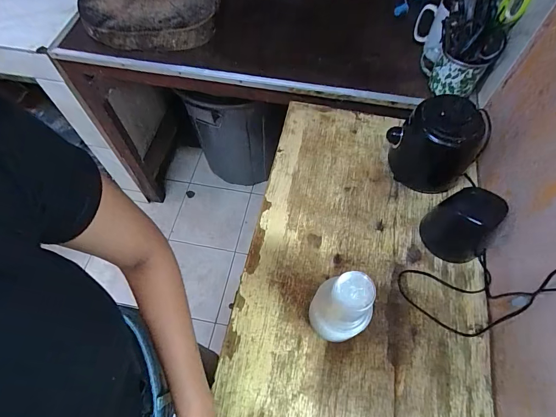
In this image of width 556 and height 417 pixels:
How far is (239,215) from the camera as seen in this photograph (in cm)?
152.6

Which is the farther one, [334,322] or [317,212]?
[317,212]

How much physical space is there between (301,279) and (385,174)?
1.010 feet

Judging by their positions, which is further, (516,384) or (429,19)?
(429,19)

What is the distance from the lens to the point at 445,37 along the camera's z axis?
731 millimetres

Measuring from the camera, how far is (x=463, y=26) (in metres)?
0.687

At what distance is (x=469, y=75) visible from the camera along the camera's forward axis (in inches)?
28.89

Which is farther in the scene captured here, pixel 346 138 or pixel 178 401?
pixel 346 138

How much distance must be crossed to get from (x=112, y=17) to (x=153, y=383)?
0.864 metres

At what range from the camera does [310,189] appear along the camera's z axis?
29.00 inches

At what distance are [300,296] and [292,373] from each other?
129 mm

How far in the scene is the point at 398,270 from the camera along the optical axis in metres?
0.652

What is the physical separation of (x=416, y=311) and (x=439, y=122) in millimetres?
347

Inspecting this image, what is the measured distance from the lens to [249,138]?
4.167 feet

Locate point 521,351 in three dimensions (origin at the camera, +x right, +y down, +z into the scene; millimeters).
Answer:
(360, 213, 513)

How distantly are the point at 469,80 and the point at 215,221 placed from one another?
1.073 metres

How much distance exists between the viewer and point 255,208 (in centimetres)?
153.7

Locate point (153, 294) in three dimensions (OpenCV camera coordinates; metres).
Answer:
(-0.143, 0.099, 0.398)

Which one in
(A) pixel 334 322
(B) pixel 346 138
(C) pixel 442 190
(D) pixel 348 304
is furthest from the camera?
(B) pixel 346 138

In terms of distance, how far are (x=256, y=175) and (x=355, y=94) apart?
78.2 centimetres

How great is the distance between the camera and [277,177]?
74.5 cm

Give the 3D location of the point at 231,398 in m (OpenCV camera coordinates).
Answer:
(-0.075, 0.302, 0.552)

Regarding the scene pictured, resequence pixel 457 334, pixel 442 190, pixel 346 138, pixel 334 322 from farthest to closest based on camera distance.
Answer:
pixel 346 138 → pixel 442 190 → pixel 457 334 → pixel 334 322
